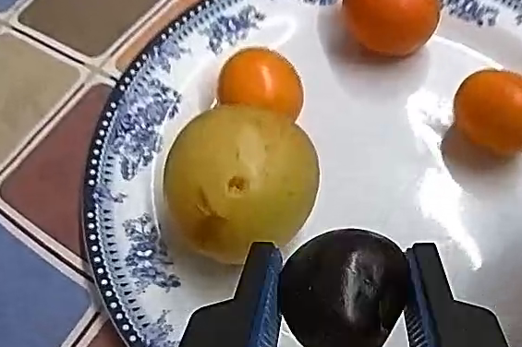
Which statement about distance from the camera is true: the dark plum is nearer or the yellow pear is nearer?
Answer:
The dark plum is nearer.
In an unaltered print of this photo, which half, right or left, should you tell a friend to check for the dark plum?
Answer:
Right.
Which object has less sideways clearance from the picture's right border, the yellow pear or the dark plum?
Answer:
The dark plum.
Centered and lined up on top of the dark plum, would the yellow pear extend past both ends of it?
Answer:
Yes.
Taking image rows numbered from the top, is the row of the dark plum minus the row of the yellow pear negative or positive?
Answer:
Positive.
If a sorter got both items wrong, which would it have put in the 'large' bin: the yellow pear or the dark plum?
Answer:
The dark plum.
